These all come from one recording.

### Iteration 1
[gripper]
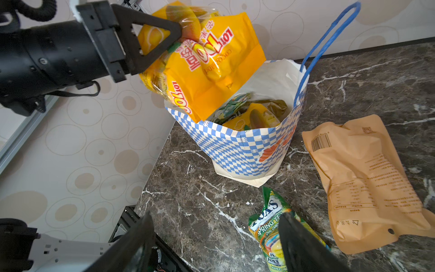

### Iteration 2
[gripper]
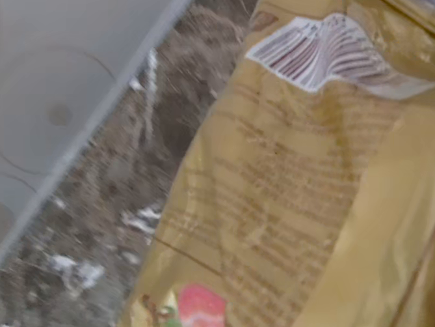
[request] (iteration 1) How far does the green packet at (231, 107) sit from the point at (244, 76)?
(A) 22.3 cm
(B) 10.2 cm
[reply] (A)
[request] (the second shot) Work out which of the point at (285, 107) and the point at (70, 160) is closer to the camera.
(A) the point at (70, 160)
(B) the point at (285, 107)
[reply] (B)
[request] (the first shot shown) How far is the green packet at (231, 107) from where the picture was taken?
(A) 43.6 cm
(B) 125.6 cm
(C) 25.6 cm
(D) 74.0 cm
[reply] (A)
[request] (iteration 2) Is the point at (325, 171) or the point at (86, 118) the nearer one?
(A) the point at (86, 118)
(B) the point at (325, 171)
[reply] (B)
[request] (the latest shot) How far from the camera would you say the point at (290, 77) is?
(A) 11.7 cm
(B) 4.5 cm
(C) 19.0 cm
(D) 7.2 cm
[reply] (A)
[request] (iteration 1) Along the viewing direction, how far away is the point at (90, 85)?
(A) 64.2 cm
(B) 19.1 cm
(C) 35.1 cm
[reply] (B)
